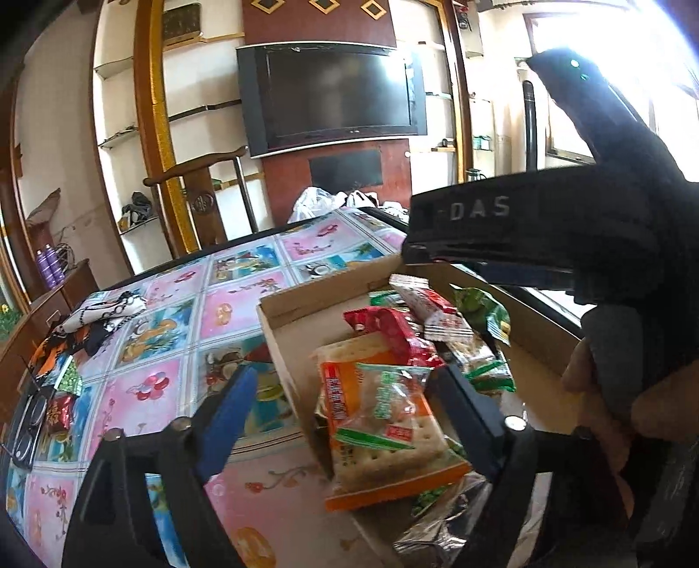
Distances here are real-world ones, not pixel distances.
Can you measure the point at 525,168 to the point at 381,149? approx 63.1 inches
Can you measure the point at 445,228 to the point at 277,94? approx 60.5 inches
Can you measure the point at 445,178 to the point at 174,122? approx 82.2 inches
